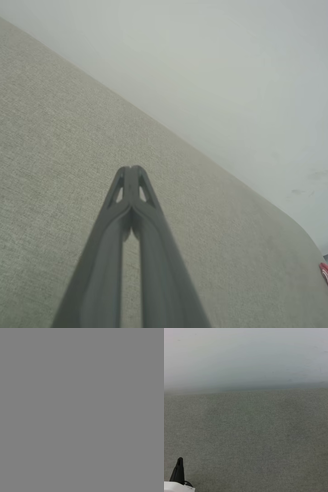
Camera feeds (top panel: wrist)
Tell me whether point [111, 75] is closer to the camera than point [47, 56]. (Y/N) N
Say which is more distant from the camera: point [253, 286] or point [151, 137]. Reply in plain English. In terms of distance to the camera, between point [253, 286] and point [151, 137] the larger belongs to point [151, 137].
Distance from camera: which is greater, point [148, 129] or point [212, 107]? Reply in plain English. Comparing how far point [148, 129] and point [212, 107] are from the camera, the farther is point [212, 107].
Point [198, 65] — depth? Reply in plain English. The picture puts point [198, 65] at a depth of 588 mm.
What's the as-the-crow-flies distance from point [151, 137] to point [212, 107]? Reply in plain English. The actual distance between point [151, 137] and point [212, 107] is close to 355 mm.
